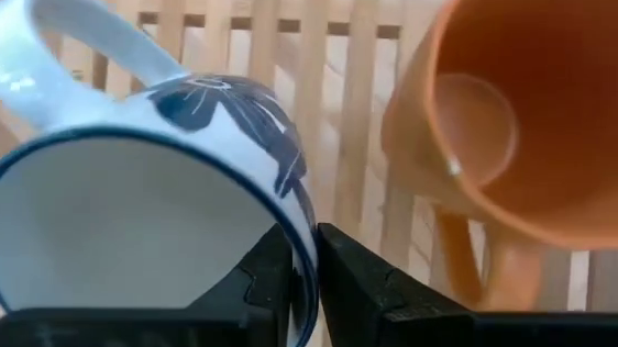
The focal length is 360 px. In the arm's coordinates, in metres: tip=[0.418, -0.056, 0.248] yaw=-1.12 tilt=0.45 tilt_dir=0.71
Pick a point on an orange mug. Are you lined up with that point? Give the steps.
Orange mug: at (514, 108)
Spot straight below the gripper: (302, 239)
Offset right in the picture ≈ 0.106 m
Offset up in the picture ≈ 0.060 m
Picture right, in the arm's axes = (cos(yaw), sin(yaw)) = (cos(-1.12), sin(-1.12)) = (0.436, -0.900)
Picture up, in the arm's axes = (-sin(yaw), cos(yaw)) = (0.900, 0.436)
Move = offset right * picture right + offset up * picture up = 0.106 * (0.436, -0.900) + 0.060 * (0.900, 0.436) = (0.100, -0.069) m
Goal = tip + move = (0.418, -0.056) + (0.100, -0.069) = (0.518, -0.125) m
Distance to move = sqrt(0.100^2 + (-0.069)^2) = 0.121 m
Lined up (within 0.02 m)? 0.121 >= 0.02, so no
